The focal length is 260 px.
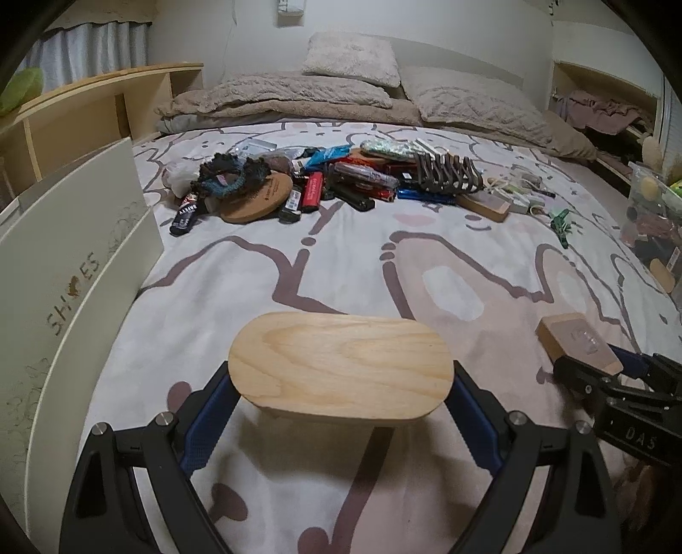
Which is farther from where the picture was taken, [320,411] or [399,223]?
[399,223]

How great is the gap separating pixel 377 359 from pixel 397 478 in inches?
2.63

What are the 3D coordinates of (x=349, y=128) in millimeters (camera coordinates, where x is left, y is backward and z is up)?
(-31, -620, 450)

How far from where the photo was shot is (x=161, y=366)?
136 millimetres

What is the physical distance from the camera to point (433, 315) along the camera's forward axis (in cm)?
17.7

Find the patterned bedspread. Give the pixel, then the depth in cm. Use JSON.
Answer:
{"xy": [341, 264], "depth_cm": 21.9}

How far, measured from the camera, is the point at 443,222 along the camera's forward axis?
0.902 ft

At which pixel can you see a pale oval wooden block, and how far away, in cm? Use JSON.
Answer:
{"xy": [341, 362], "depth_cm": 9.6}

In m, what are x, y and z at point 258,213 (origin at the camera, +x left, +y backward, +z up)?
(0.087, -0.268, 0.086)

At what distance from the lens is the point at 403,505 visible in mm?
91

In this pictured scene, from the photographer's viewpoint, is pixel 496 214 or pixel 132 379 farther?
pixel 496 214

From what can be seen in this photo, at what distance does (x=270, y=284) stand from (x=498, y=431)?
17.9 centimetres

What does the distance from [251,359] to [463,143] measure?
2.646 ft

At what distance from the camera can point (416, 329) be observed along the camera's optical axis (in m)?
0.105

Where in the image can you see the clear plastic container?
(652,213)

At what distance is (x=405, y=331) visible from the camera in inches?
4.09

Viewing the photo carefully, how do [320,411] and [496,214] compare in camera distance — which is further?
[496,214]

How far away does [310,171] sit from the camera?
341mm

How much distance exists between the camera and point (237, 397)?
100mm

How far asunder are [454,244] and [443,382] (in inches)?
7.51
